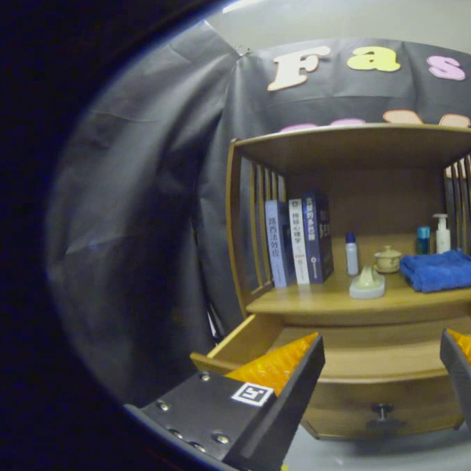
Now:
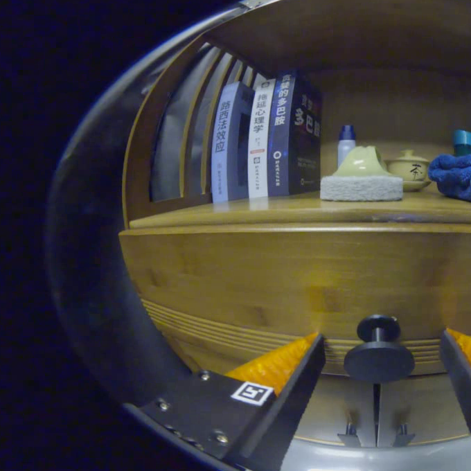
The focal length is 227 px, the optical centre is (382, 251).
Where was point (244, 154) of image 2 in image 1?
[290, 256]
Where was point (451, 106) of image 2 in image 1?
[416, 201]
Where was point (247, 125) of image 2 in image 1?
[289, 235]
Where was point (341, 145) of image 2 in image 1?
[347, 247]
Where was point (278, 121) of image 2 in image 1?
[310, 237]
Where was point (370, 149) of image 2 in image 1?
[368, 271]
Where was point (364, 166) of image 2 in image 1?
[367, 283]
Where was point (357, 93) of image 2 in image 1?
[351, 197]
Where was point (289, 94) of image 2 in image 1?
[313, 216]
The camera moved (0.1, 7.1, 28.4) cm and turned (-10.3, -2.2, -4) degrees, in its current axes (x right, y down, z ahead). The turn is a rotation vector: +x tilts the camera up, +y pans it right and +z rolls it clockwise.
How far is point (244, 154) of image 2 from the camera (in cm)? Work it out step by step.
Match in image 1: (290, 256)
Lens distortion: too large to triangulate
Depth ≈ 28.1 cm
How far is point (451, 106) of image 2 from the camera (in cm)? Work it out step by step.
Match in image 1: (416, 201)
Lens distortion: too large to triangulate
Depth ≈ 39.6 cm
